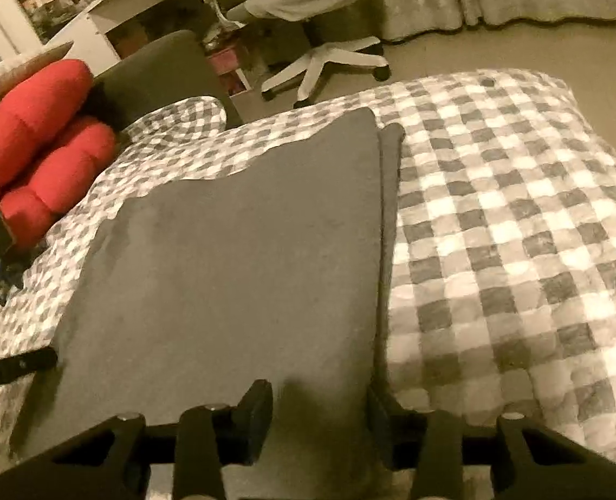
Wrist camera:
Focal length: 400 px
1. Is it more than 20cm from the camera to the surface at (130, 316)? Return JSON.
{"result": true}
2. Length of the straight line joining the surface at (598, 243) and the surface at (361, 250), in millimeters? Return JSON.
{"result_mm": 139}
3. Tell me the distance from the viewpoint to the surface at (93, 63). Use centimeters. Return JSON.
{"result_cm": 105.8}
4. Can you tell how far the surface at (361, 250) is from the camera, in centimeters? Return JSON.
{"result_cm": 23.2}
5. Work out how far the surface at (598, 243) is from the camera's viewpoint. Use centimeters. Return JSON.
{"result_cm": 17.8}
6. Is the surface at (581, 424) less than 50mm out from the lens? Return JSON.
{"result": false}
